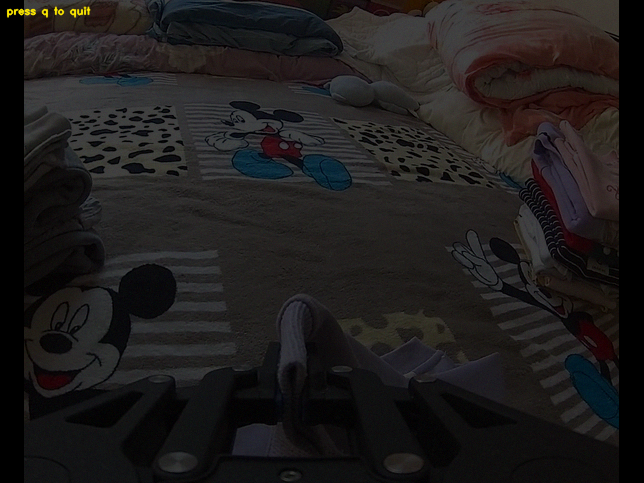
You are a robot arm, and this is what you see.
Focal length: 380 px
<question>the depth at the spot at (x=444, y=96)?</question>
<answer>988 mm</answer>
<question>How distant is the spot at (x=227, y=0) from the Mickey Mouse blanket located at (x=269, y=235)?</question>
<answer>927 mm</answer>
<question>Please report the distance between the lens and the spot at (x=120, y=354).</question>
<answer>255 mm</answer>
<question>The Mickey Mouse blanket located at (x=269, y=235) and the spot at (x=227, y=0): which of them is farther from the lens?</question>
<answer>The spot at (x=227, y=0)</answer>
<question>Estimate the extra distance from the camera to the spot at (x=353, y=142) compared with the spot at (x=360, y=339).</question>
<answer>383 mm</answer>
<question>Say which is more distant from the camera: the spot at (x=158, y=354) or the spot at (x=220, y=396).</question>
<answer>The spot at (x=158, y=354)</answer>
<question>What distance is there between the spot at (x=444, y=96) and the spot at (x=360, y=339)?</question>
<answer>878 mm</answer>
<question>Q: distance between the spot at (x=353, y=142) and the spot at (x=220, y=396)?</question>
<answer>683 mm</answer>
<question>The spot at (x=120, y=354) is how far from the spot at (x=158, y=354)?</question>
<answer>31 mm</answer>
